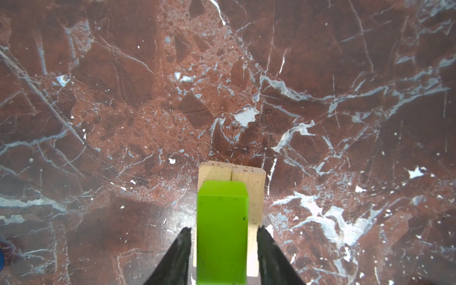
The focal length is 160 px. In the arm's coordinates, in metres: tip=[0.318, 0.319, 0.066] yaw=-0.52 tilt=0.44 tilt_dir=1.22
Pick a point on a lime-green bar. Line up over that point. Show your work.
Lime-green bar: pixel (222, 234)
Going straight down, the gripper lands at: (220, 235)
Error right in the picture ≈ 0.002 m
Error up in the picture ≈ 0.003 m
Picture right, in the arm's axes = (cos(yaw), sin(yaw)) = (cos(-0.52), sin(-0.52)) = (0.868, -0.497)
Picture up, in the arm's axes = (-sin(yaw), cos(yaw)) = (0.497, 0.868)
Move = error right * picture right + error up * picture up = 0.002 * (0.868, -0.497) + 0.003 * (0.497, 0.868) = (0.003, 0.002) m
Target = tip + move = (0.318, 0.319) + (0.003, 0.002) = (0.321, 0.321) m
Distance to move = sqrt(0.003^2 + 0.002^2) = 0.004 m
Already lined up (within 0.02 m)? 0.004 < 0.02, so yes
